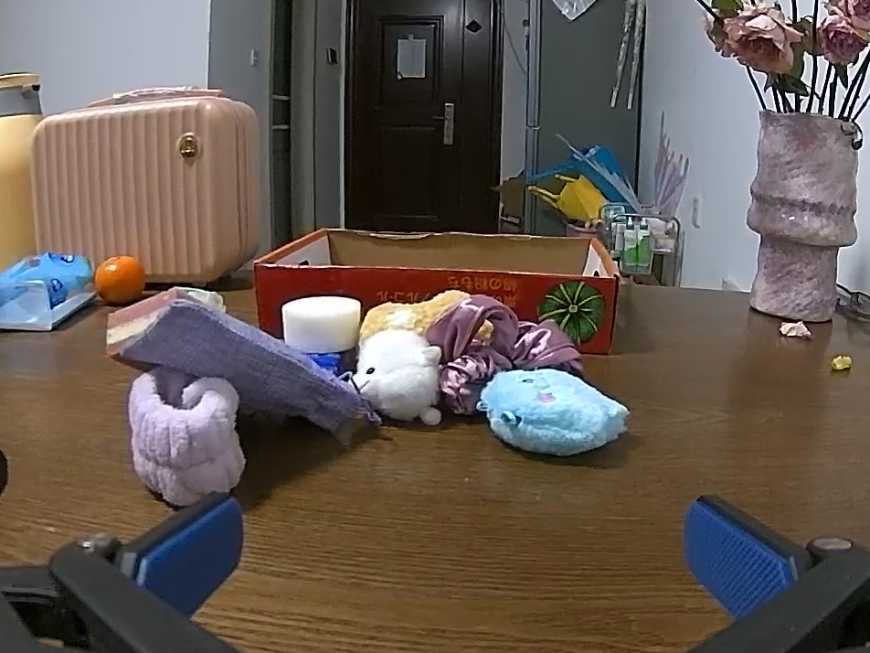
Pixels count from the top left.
**Sliding the fluffy blue plush toy straight sideways in the image until it meets the white plush animal, which direction would it travel: left or right?**
left

**In 'from the camera, the fluffy blue plush toy is on the ___ of the white plush animal', which option is correct, right or left?**
right

**Is the pixel column number of the grey fridge near [567, 53] higher than that of the image's centre column?**
yes

